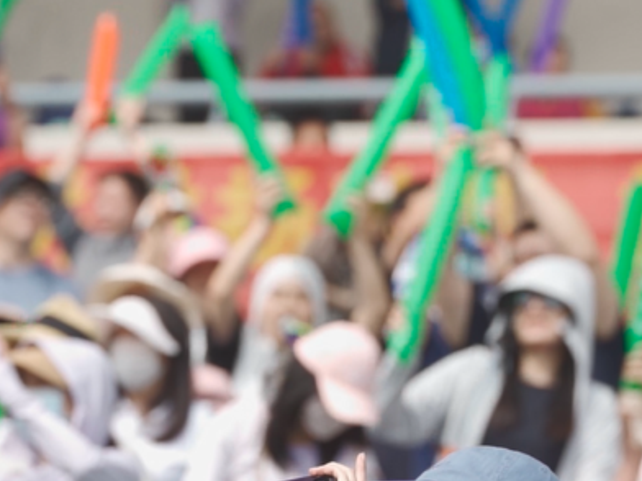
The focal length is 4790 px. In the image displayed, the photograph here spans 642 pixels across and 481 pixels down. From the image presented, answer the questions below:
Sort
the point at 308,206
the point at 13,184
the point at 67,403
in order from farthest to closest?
the point at 308,206
the point at 13,184
the point at 67,403

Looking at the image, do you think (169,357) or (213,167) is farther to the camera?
(213,167)

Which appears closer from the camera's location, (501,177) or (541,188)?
(541,188)

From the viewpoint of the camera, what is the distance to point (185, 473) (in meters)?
11.3

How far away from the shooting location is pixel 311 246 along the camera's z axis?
14.3 metres

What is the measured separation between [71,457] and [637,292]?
4.30m

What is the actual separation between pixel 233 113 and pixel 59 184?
6.97 feet

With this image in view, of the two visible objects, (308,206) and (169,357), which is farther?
(308,206)

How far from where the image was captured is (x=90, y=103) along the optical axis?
1632cm

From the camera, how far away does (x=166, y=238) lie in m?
14.7

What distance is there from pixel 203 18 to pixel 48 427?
1473 centimetres

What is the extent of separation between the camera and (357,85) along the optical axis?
20.1 metres

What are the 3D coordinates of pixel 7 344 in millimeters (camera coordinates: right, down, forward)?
(-762, 253, 11619)

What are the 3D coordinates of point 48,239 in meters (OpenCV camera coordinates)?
(-0.96, 0.00, 16.82)

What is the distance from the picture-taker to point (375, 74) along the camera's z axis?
23.5m

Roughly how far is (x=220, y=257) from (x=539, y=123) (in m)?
5.87

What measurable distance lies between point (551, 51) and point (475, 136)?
1148cm

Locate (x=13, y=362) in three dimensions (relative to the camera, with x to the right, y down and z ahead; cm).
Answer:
(-73, 29, 1133)

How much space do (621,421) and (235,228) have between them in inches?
270

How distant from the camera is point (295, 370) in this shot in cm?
1118

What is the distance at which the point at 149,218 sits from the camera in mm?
14882

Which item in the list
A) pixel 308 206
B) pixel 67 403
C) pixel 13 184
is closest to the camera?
pixel 67 403

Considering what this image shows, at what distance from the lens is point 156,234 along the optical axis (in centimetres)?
1457
